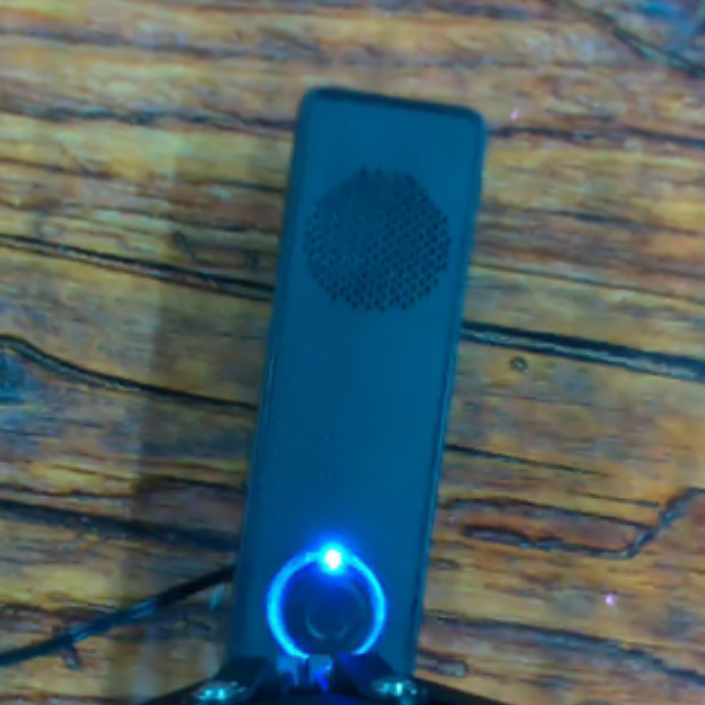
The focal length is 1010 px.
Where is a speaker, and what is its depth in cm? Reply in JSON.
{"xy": [385, 176], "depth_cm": 31.0}
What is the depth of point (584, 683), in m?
0.368
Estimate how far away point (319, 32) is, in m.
0.368
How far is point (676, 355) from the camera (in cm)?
36.5
